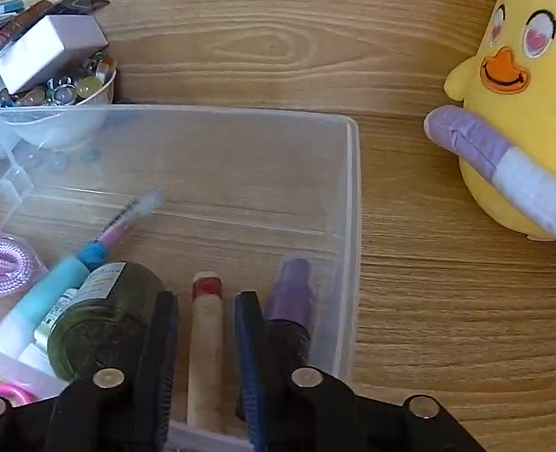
Depth of point x=459, y=145 from the viewer?
Approximately 19.5 cm.
Work out how far point x=497, y=385 is from the camera's viewpoint.
About 16.7 cm from the camera.
Of the two, point x=346, y=15 and point x=505, y=123, which is closest to the camera?
Point x=505, y=123, it seems.
What is the distance between the camera and point x=426, y=209?
Depth: 25.1 cm.
